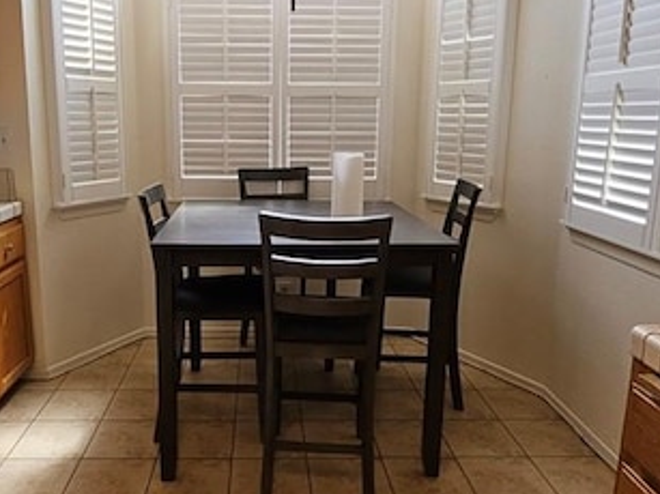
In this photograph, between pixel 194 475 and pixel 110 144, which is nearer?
pixel 194 475

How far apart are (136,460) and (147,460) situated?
43 millimetres

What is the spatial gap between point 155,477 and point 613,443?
5.68ft

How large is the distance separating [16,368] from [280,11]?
2304 millimetres

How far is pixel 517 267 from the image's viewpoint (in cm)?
307

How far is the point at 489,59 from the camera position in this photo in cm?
307

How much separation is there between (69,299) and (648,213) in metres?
2.59

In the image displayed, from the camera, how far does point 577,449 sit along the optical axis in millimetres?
2578

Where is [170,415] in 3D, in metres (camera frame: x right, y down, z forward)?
(-0.59, 0.61, 2.15)

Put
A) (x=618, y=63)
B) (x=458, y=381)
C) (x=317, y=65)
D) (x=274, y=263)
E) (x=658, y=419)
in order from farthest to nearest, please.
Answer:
1. (x=317, y=65)
2. (x=458, y=381)
3. (x=618, y=63)
4. (x=274, y=263)
5. (x=658, y=419)

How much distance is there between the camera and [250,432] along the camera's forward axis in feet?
8.45

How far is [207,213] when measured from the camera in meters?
2.72

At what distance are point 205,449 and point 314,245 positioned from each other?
37.9 inches

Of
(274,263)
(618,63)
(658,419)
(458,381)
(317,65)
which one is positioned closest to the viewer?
(658,419)

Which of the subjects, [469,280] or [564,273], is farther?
[469,280]

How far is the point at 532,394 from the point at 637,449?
1825 millimetres

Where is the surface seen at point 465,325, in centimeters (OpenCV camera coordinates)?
(72, 43, 341)

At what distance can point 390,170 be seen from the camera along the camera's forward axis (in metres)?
3.56

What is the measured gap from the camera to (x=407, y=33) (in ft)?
11.3

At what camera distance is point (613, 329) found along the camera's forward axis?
2420 millimetres

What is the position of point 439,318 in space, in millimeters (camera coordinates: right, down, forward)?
(379, 256, 2211)

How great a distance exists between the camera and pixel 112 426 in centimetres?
256

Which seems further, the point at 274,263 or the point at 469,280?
the point at 469,280
